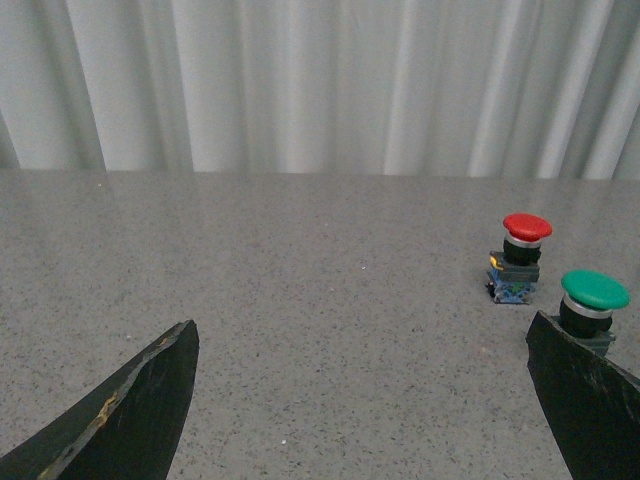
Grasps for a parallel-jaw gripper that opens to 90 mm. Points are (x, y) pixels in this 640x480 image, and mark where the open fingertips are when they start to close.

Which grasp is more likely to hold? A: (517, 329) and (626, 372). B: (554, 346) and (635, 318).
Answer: B

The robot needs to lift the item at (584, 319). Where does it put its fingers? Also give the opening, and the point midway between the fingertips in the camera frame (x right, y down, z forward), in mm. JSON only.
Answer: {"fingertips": [[534, 303], [634, 341]], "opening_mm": 61, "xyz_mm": [179, 52, 272]}

